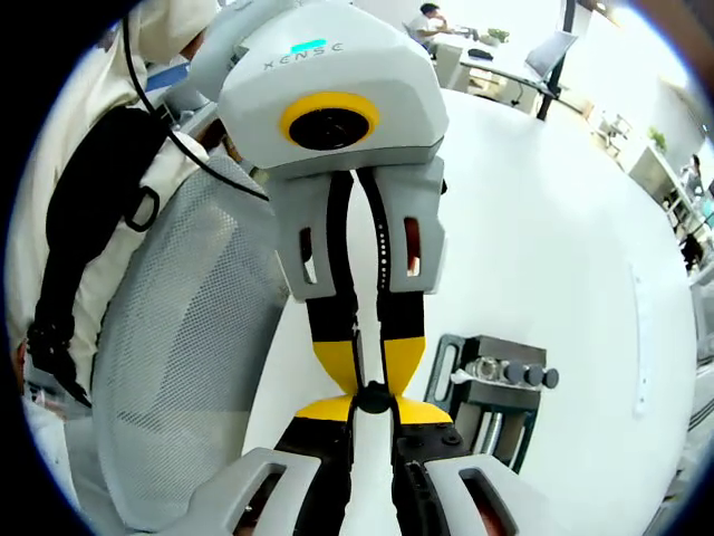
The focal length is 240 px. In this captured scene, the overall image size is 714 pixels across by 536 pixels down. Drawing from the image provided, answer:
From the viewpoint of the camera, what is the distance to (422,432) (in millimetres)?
71

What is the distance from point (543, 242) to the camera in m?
0.273

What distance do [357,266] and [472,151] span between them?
0.308m

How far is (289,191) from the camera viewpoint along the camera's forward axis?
0.337 feet

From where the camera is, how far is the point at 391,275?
109mm

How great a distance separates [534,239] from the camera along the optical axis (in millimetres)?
275

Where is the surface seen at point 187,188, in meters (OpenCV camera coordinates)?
(-0.174, -0.093, 0.168)

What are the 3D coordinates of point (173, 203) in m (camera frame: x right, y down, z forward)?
(-0.186, -0.076, 0.161)

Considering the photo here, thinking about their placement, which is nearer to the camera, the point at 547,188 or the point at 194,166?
the point at 194,166

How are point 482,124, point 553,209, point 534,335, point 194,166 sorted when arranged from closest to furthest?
point 194,166
point 534,335
point 553,209
point 482,124

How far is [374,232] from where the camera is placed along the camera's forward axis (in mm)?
291

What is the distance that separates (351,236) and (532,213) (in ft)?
0.923

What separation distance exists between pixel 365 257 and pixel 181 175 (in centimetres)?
22.7

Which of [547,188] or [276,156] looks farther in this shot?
[547,188]

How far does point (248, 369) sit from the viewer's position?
261 mm

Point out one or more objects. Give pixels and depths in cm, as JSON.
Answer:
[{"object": "rubber stopper", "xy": [373, 391], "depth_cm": 11.9}]

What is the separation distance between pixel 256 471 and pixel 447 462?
5.4cm

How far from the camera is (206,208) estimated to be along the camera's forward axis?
7.66 inches
